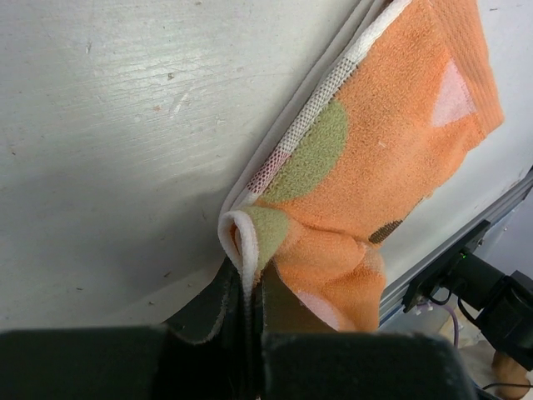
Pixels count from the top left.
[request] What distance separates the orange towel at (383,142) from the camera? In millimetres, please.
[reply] Roughly 150 millimeters
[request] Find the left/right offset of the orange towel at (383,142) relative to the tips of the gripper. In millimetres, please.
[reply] 60 millimeters to the right
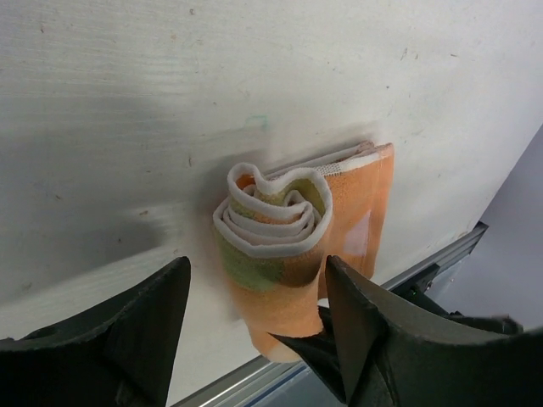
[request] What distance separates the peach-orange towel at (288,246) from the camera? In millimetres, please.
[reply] Roughly 137 millimeters
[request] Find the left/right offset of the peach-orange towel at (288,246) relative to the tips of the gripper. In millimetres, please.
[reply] 13 millimeters to the right
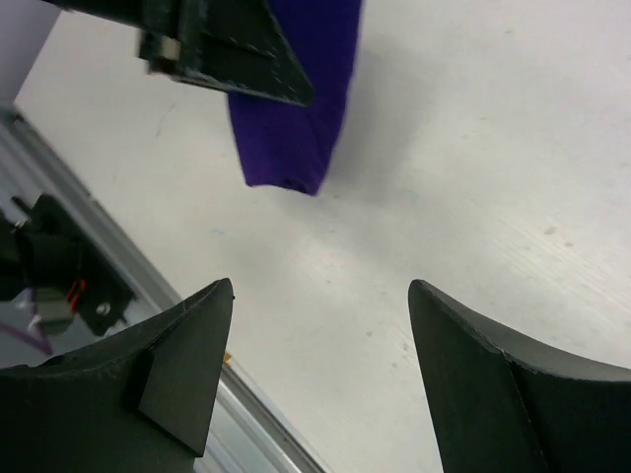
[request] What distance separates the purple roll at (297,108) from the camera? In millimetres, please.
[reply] Roughly 240 millimeters
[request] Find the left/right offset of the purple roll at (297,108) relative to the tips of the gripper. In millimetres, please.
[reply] 15 millimeters to the left
